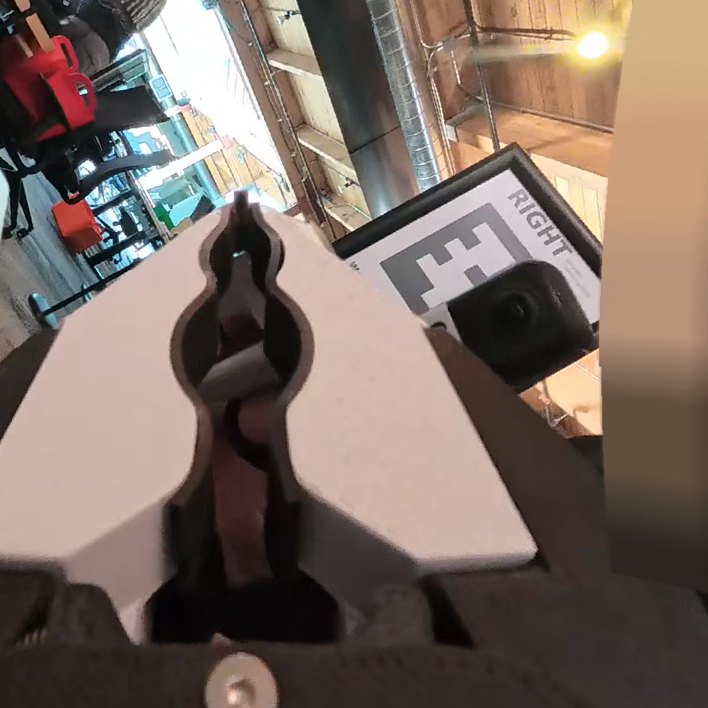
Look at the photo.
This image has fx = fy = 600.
Prompt: Please report the distance between the lens and the surface at x=169, y=586.
Response: 24.5 centimetres

Prompt: Which is the far one, the surface at x=116, y=298 or the surface at x=32, y=523?
Response: the surface at x=116, y=298

Prompt: Compute the depth of the surface at x=517, y=383 in camera coordinates.
Response: 27.1 centimetres

Prompt: Roughly how far is the surface at x=358, y=28 from the surface at x=517, y=383 in the actual scene?
Response: 456.6 centimetres

Prompt: camera to the surface at x=567, y=623 distance pls
Response: 6.6 centimetres

Prompt: Is it the surface at x=251, y=325 or the surface at x=358, y=28 that's farther from the camera?
Response: the surface at x=358, y=28

Prompt: how far is it the surface at x=567, y=623 to the surface at x=169, y=586
Response: 21.2 centimetres

